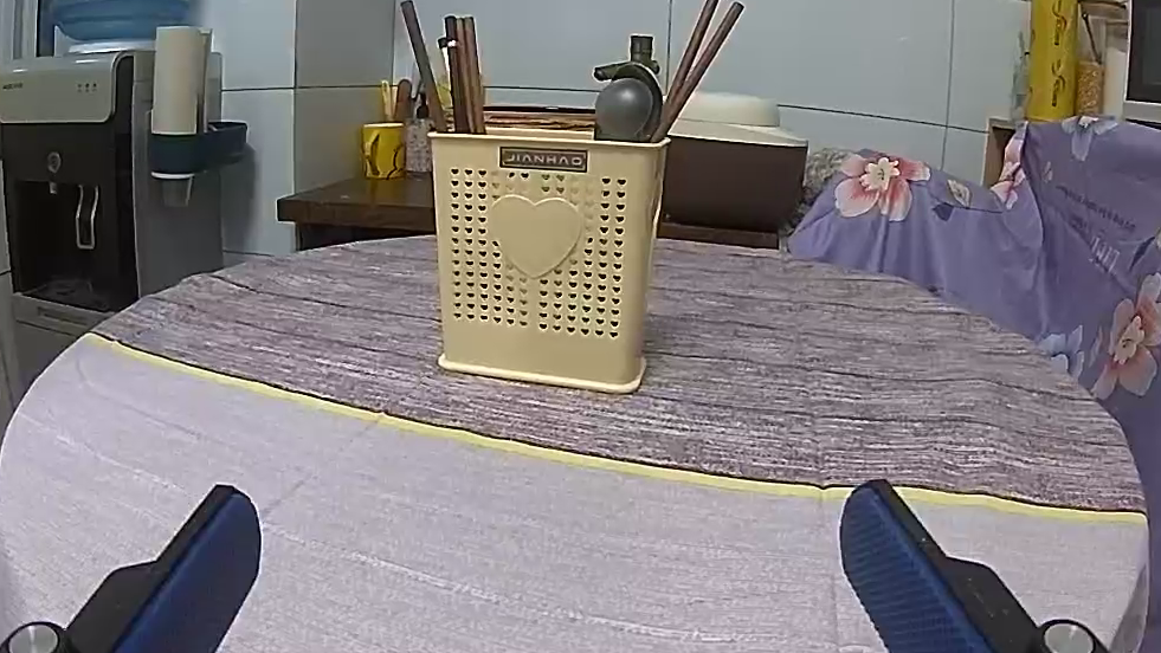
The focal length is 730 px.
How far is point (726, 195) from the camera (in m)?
0.979
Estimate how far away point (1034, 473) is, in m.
0.330
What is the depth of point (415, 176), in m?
1.375
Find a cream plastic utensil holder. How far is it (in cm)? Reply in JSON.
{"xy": [544, 220], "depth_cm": 42.9}
